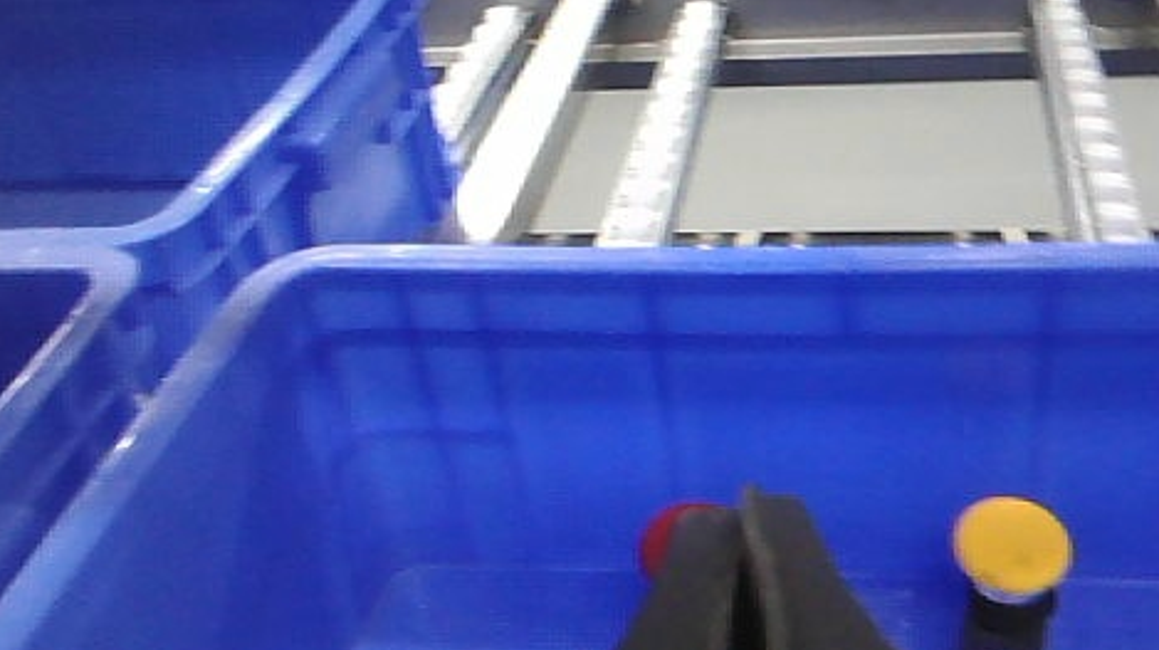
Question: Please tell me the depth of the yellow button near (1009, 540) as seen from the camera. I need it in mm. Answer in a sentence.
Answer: The distance between the camera and the yellow button near (1009, 540) comes out to 417 millimeters.

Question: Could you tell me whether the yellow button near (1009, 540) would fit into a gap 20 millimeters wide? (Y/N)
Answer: N

